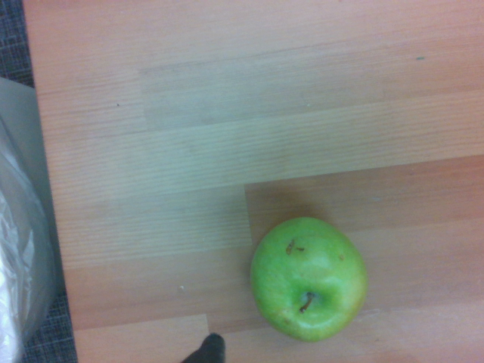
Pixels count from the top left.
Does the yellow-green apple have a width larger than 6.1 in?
No.

